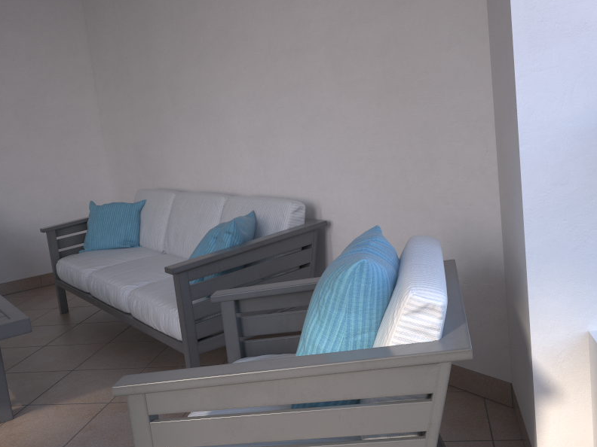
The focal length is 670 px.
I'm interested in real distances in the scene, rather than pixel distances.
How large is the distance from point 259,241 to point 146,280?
853mm

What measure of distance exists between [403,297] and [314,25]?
6.26ft

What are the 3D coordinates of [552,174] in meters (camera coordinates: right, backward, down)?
(0.66, -1.74, -0.13)

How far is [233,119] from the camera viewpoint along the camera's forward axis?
12.5 feet

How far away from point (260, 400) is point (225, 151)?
8.65 ft

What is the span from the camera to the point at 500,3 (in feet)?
6.15

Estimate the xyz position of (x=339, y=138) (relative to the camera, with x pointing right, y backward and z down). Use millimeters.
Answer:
(187, -3033, -389)

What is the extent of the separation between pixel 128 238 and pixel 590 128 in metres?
3.33

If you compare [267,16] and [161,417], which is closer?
[161,417]

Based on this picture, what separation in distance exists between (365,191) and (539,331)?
1263 mm

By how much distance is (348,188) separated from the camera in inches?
120

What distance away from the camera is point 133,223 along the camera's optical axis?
14.7 feet

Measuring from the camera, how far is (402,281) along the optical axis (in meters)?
1.55

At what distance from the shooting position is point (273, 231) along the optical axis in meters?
3.17

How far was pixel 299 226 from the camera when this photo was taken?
3.14m

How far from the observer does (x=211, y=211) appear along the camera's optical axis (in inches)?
147

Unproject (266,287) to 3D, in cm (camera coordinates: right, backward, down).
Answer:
(-11, -220, 21)

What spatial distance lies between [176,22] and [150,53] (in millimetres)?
495

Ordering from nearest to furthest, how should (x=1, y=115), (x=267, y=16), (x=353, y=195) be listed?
(x=353, y=195) < (x=267, y=16) < (x=1, y=115)

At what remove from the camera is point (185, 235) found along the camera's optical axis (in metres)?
3.91

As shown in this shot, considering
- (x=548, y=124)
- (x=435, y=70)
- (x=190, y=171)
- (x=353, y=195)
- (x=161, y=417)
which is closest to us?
(x=548, y=124)

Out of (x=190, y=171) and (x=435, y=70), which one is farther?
(x=190, y=171)

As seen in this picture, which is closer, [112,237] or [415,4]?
[415,4]
